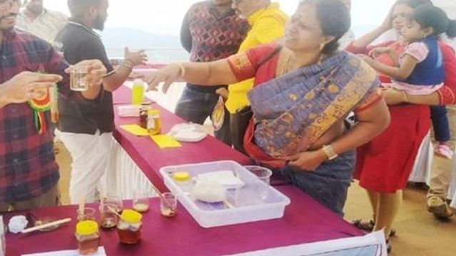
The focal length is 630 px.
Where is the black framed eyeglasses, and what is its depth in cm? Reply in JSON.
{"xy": [8, 1], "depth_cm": 185.8}
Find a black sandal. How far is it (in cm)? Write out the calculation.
Position in the image: (369, 226)
Edges: (351, 221), (396, 233)
Span in pixels = sqrt((396 - 351)**2 + (233 - 221)**2) = 47 px
True span ~ 22.5 cm
Depth = focal length * true span / span in pixels = 630 * 22.5 / 47 = 301.6 cm
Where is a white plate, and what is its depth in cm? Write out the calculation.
Position in the image: (187, 132)
Edges: (168, 132), (207, 133)
Span in pixels = sqrt((207 - 168)**2 + (133 - 132)**2) = 39 px
True span ~ 15.8 cm
Depth = focal length * true span / span in pixels = 630 * 15.8 / 39 = 255.2 cm
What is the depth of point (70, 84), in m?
2.073
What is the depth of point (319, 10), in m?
2.044
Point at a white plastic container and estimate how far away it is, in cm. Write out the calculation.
Position in the image: (236, 200)
Edges: (164, 183), (283, 208)
Span in pixels = sqrt((283 - 164)**2 + (208 - 183)**2) = 122 px
True span ~ 36.2 cm
Depth = focal length * true span / span in pixels = 630 * 36.2 / 122 = 186.9 cm
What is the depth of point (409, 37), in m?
2.686
